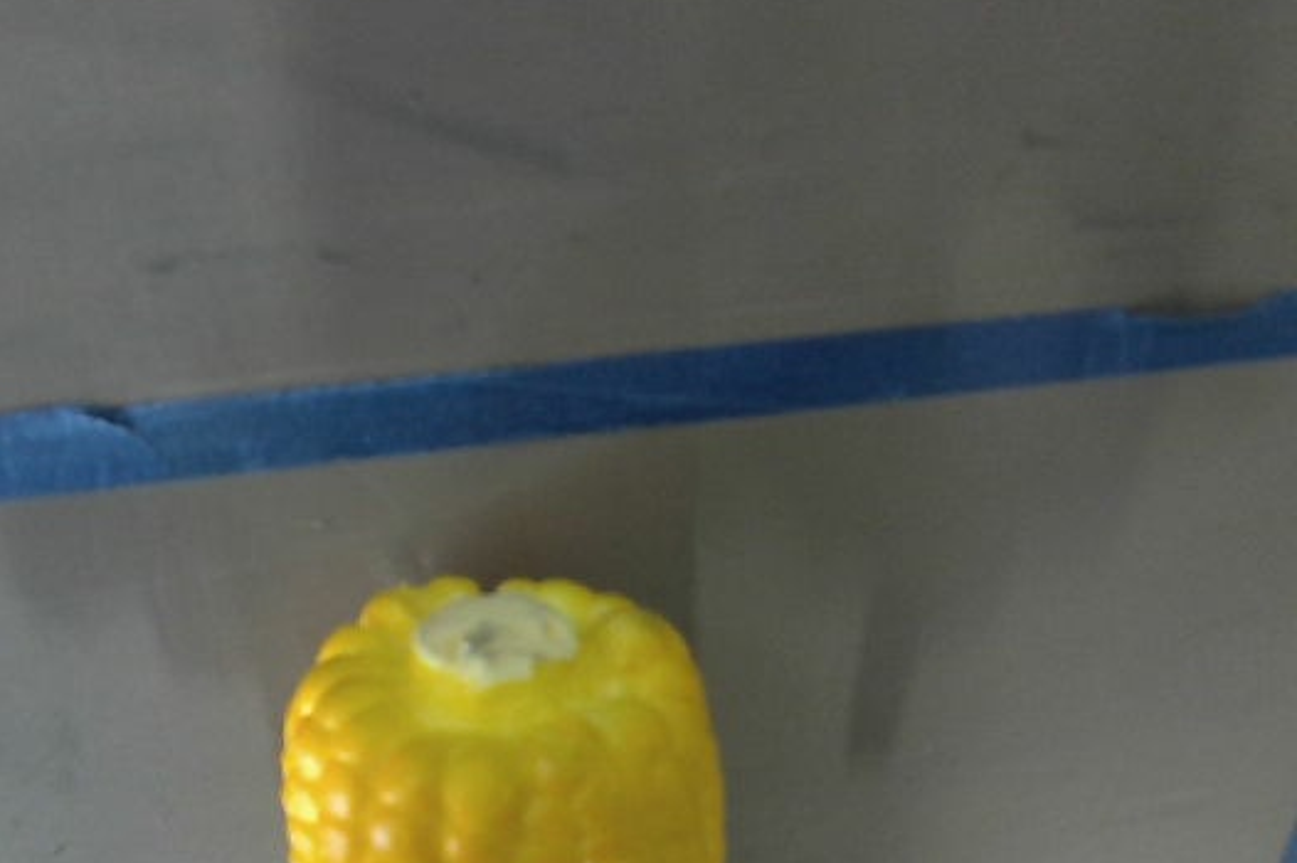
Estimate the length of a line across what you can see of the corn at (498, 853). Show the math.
Physical size ≈ 4.8 cm
Opposite edges: (289, 853), (723, 853)
Size in pixels = 723 − 289 = 434 px
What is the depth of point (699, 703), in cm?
12.7
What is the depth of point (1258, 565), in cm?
17.3
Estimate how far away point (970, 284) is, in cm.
14.2
